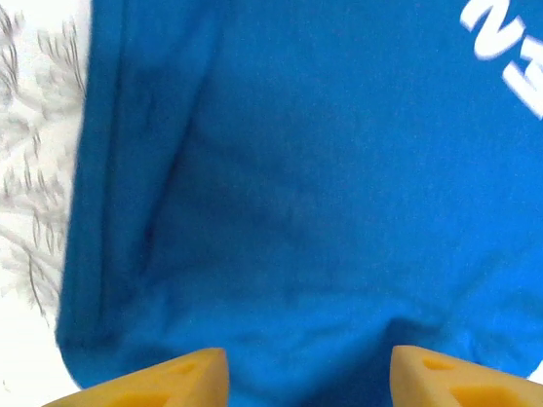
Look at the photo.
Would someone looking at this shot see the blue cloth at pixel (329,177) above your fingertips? Yes
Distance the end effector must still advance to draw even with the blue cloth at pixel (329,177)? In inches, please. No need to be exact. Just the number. 3
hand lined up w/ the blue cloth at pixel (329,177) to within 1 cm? No
